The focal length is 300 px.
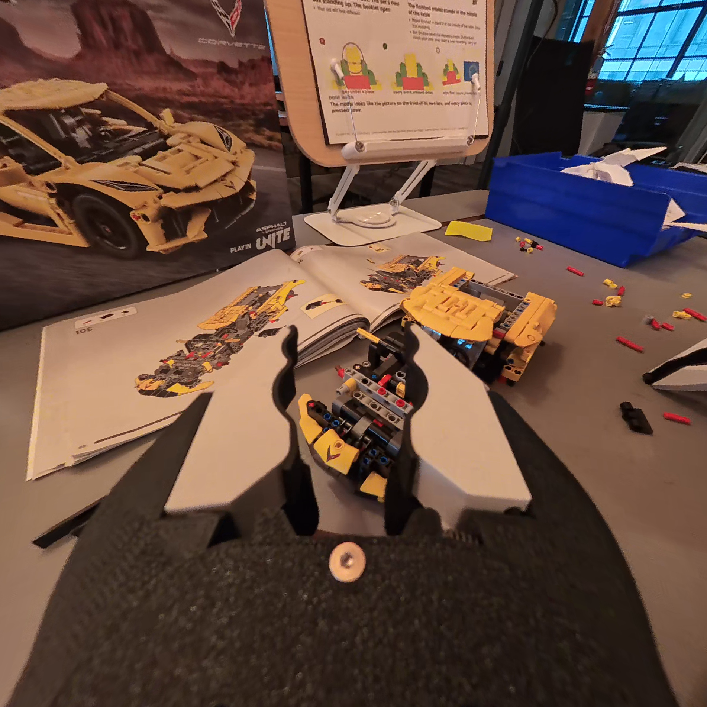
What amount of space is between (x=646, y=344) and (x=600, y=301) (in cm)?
7.6

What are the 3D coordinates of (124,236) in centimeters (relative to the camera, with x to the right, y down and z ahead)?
(-24.4, -12.5, 32.0)

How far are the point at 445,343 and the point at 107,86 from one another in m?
0.368

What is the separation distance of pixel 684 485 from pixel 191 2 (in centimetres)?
55.4

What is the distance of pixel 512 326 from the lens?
9.75 inches

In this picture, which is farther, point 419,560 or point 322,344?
point 322,344

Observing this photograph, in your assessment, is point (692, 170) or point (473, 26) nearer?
point (473, 26)

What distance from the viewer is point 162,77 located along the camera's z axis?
0.930ft

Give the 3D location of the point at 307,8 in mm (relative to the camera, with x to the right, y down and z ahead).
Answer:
(-51, -380, 330)

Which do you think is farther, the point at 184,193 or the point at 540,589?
the point at 184,193

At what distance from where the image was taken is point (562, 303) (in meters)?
0.368

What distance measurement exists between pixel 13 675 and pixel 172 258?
1.143 feet

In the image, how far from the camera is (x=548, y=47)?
1100mm

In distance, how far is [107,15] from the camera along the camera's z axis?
0.809 ft

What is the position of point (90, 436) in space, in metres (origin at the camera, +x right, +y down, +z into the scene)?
(-0.184, 0.058, 0.210)

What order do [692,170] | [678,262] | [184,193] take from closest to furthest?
[184,193] < [678,262] < [692,170]

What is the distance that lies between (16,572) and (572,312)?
1.649ft

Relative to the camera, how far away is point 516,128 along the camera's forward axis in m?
1.133

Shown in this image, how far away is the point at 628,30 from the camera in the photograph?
4.438m

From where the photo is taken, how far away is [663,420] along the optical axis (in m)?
0.238

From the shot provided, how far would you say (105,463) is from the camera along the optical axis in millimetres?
199

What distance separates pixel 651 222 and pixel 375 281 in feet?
1.256

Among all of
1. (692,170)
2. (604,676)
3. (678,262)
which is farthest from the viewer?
(692,170)
